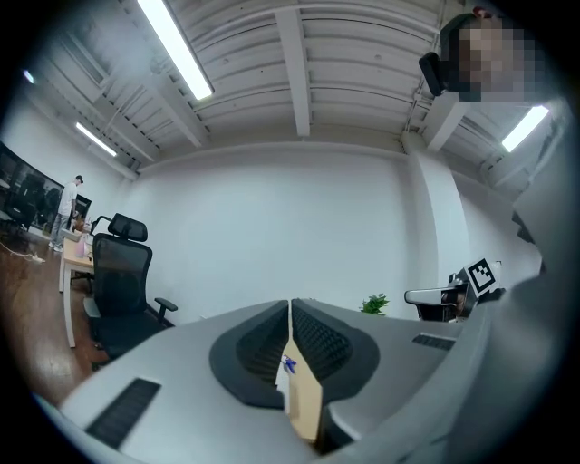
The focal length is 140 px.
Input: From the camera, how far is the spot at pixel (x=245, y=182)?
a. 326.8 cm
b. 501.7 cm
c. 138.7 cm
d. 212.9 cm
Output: d
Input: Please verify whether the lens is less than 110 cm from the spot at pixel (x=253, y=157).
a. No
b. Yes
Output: a
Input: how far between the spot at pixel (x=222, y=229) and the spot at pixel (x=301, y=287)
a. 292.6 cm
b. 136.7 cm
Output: b
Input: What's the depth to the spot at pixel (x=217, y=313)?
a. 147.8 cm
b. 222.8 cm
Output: a
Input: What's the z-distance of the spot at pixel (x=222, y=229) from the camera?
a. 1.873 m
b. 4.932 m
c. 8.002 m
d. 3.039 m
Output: a
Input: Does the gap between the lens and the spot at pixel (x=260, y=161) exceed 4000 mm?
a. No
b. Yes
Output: a
